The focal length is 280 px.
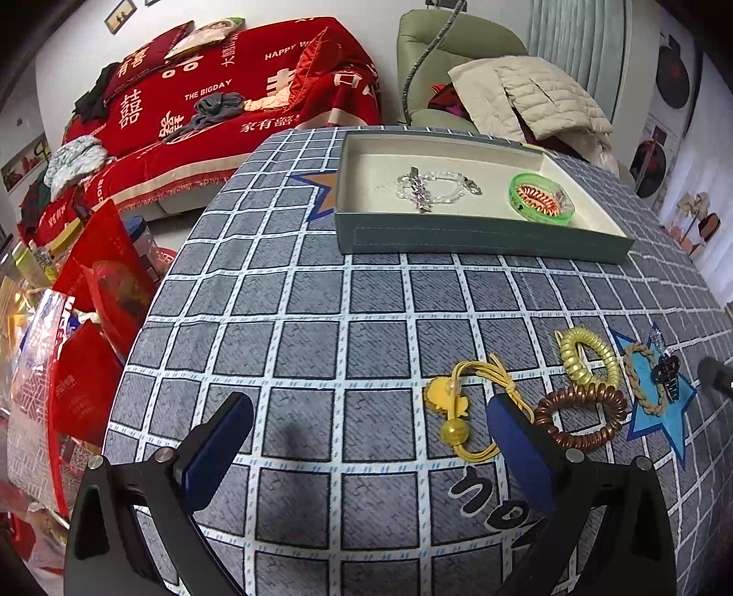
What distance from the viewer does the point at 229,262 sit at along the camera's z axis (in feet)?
0.652

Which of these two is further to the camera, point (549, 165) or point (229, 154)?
point (229, 154)

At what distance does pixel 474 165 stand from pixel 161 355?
38.9 centimetres

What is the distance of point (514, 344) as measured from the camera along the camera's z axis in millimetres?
155

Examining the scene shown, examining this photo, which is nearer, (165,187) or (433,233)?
(433,233)

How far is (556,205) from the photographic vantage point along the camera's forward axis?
239mm

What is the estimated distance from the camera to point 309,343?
0.514 feet

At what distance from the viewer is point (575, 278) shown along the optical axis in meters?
0.192

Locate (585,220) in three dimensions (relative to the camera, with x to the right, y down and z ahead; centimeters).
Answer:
(25.9, -11.2, 25.2)

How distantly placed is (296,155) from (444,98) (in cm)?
80.3

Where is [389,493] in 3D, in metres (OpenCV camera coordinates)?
(0.009, 0.080, 0.108)

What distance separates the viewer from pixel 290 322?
0.165m

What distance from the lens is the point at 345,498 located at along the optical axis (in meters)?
0.106

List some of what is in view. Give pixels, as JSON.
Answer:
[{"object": "crystal bracelet", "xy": [435, 185]}, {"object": "copper coil tie", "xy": [581, 416]}, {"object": "gold coil tie", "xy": [587, 358]}, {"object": "green bangle", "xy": [540, 197]}, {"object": "yellow bead hair tie", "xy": [458, 412]}, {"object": "red cover", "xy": [256, 75]}]

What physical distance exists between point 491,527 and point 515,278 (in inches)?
6.50

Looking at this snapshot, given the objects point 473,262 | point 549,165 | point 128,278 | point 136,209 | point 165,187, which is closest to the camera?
point 473,262

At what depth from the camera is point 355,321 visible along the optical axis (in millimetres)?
166

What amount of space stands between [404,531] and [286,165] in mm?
374
